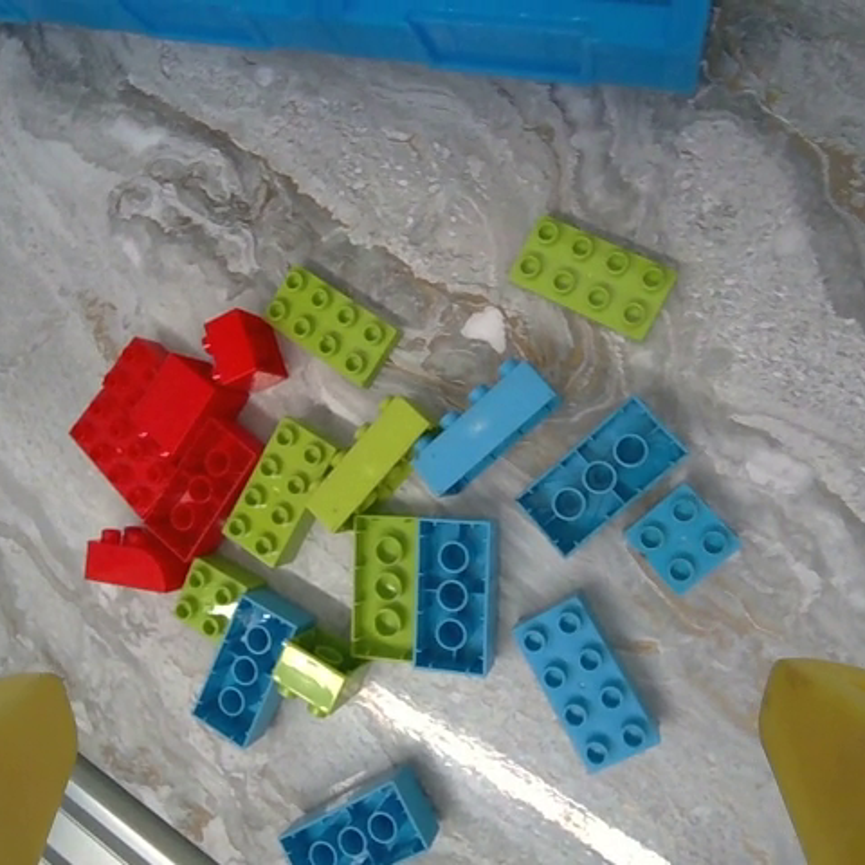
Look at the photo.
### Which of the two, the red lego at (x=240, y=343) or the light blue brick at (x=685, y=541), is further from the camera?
The red lego.

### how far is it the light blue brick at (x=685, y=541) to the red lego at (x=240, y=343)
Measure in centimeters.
20.7 centimeters.

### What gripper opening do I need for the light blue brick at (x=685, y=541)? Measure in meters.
0.030 meters.

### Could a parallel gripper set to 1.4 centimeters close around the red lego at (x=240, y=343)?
No.

